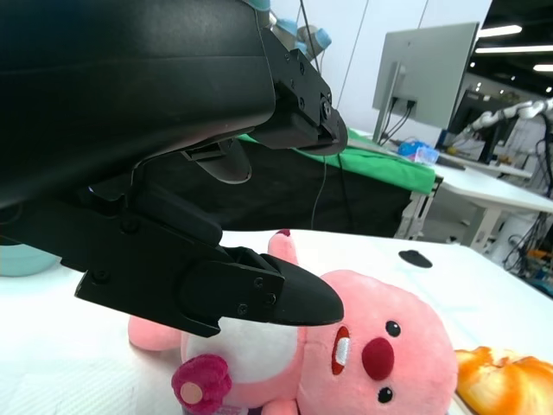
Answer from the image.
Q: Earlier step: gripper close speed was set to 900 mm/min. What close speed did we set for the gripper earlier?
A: The gripper close speed was set to 900 mm/min.
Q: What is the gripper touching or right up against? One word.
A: Plush
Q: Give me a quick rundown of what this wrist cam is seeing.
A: A black gripper is over a white table, right by a pink and white plush toy lying on its side. A shiny orange-yellow item sits at the right edge and part of a pale green item shows at the left. Behind are a green cloth, a monitor seen from the back and more lab desks.
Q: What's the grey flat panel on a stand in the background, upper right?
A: A monitor, seen from behind
Q: Next: the spot at pixel (x=524, y=207) or the doll at pixel (x=380, y=354), which is closer to the camera? Reply in plain English.
A: In this photo, of the spot at pixel (x=524, y=207) and the doll at pixel (x=380, y=354), the one closer to the camera is the doll at pixel (x=380, y=354).
